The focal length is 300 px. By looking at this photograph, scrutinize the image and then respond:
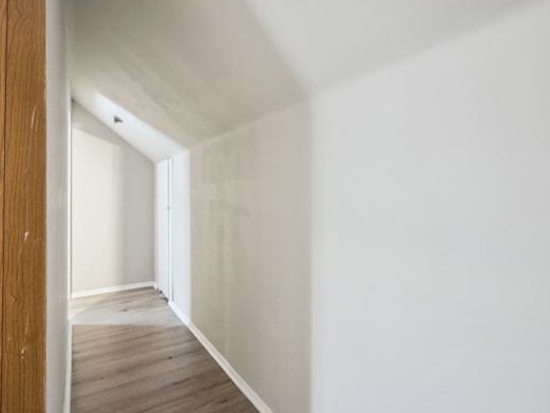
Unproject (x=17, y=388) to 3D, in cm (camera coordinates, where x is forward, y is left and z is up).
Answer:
(69, 61, -43)

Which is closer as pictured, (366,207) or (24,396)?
(24,396)

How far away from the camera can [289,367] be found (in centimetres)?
165

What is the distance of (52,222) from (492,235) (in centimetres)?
131

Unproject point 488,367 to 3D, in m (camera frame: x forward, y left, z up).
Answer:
(0.88, -0.60, -0.45)

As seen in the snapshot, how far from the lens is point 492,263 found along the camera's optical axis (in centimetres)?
86

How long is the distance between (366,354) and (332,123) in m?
0.97

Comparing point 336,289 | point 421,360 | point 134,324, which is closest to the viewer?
point 421,360

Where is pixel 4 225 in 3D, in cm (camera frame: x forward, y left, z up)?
(67, 62, -4)

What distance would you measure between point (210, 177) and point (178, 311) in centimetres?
176

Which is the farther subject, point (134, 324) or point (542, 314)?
point (134, 324)

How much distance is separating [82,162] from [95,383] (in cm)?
300

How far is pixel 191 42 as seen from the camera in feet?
4.62

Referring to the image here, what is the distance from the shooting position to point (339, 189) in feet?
4.30

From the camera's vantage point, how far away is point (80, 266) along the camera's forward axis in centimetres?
403

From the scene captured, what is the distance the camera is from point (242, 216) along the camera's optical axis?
2064mm

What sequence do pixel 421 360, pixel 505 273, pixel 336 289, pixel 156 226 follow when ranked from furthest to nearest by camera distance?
1. pixel 156 226
2. pixel 336 289
3. pixel 421 360
4. pixel 505 273

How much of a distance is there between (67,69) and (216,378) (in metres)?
2.35

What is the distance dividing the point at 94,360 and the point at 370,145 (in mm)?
2728

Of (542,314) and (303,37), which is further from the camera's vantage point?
(303,37)

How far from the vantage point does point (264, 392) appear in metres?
1.88

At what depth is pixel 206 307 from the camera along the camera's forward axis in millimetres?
2680

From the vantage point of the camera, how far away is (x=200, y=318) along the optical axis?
9.25ft
